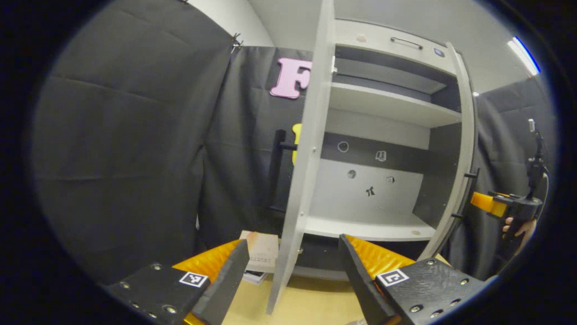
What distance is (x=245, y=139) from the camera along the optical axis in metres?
1.00

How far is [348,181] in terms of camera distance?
2.235 ft

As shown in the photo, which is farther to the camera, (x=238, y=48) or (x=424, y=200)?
(x=238, y=48)

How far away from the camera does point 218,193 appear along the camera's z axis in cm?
101.2

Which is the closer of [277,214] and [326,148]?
[326,148]

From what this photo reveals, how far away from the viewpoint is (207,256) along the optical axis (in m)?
0.11

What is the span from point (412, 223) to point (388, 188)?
207 mm

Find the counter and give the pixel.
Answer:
(288, 314)

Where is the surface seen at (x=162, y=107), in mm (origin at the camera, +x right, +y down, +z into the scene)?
(-621, -293, 662)

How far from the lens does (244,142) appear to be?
1004mm

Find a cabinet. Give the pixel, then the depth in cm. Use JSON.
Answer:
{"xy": [376, 171], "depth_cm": 65.4}

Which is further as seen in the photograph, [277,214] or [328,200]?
[277,214]

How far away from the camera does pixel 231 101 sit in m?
1.00

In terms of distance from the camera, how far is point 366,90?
15.44 inches

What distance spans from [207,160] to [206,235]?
59.2 centimetres

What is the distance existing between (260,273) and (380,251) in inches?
30.41

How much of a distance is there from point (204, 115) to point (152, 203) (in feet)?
2.11

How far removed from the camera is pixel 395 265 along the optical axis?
8.7 cm

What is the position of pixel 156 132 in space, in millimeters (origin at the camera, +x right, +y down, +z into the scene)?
(-636, -152, 665)
